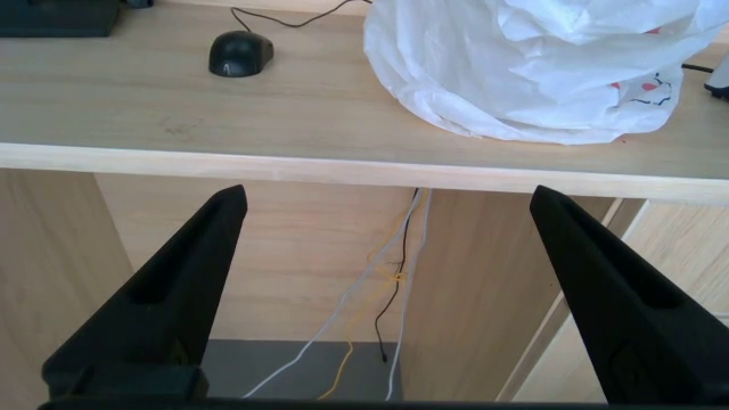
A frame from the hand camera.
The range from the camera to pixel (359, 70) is 35 centimeters.
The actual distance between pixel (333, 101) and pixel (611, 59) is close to 19 centimeters.
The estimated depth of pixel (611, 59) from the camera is 21 centimeters.
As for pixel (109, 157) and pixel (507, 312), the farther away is pixel (507, 312).
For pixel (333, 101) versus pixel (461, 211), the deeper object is pixel (461, 211).
